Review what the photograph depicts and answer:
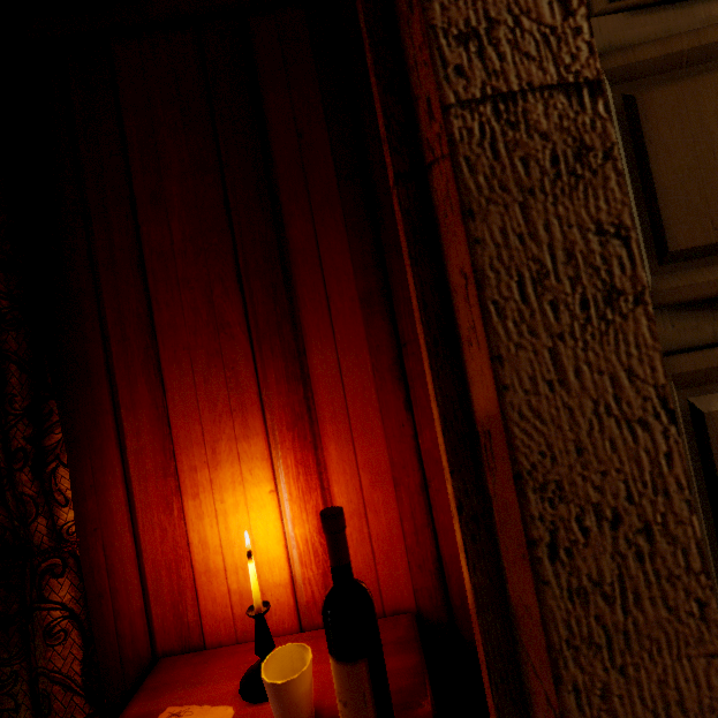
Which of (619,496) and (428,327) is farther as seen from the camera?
(428,327)

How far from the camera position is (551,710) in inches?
19.5

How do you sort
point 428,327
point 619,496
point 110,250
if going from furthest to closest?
point 110,250, point 428,327, point 619,496

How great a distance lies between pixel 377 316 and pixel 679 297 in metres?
0.73

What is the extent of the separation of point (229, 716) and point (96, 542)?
65 centimetres

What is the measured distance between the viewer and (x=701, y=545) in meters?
0.48

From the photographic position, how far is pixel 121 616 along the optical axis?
3.75 ft

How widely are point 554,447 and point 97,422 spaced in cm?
128

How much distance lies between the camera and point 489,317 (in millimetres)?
490

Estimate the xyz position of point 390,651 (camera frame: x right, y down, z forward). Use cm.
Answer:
(8, 78, 98)

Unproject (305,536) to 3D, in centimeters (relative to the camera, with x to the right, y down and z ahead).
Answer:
(-16, 55, 115)

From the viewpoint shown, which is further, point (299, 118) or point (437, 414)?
point (299, 118)

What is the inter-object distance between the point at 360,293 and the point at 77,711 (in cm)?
138

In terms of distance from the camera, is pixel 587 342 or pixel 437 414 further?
pixel 437 414

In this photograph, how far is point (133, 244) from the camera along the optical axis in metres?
1.19

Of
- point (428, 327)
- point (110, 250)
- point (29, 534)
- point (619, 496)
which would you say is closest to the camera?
point (619, 496)

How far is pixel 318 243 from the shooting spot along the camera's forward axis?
118 cm

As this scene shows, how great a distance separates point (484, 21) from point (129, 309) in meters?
1.17

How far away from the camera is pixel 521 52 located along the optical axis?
503 millimetres

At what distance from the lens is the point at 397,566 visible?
1142 mm

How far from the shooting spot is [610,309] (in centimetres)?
49

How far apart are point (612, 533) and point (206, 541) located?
1.10 m

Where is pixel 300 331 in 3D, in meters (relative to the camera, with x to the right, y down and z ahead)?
(-0.19, -0.09, 1.17)
